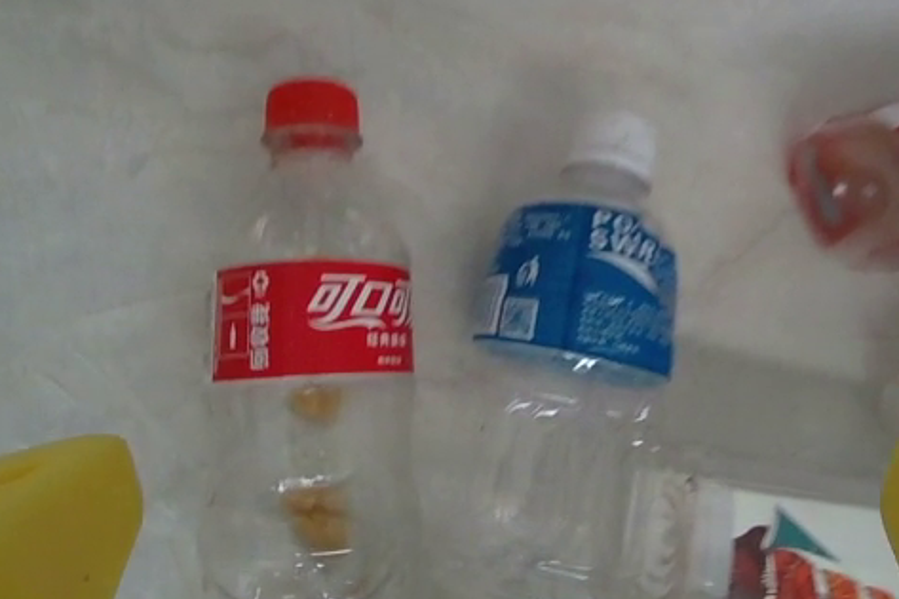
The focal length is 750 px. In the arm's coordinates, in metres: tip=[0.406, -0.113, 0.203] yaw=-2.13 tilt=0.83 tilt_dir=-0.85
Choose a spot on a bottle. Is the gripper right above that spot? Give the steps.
Bottle: pixel (310, 514)
Spot straight below the gripper: (356, 460)
Gap right in the picture ≈ -0.013 m
Gap up in the picture ≈ -0.014 m
Picture right, in the arm's axes = (cos(yaw), sin(yaw)) = (cos(-2.13), sin(-2.13)) = (-0.531, -0.848)
Picture up, in the arm's axes = (-sin(yaw), cos(yaw)) = (0.848, -0.531)
Move = gap right · picture right + gap up · picture up = -0.013 · (-0.531, -0.848) + (-0.014) · (0.848, -0.531) = (-0.005, 0.018) m
Goal = tip + move = (0.406, -0.113) + (-0.005, 0.018) = (0.401, -0.095) m
Distance to move = √((-0.005)² + 0.018²) = 0.019 m
Lined up (within 0.02 m)? 0.019 < 0.02, so yes
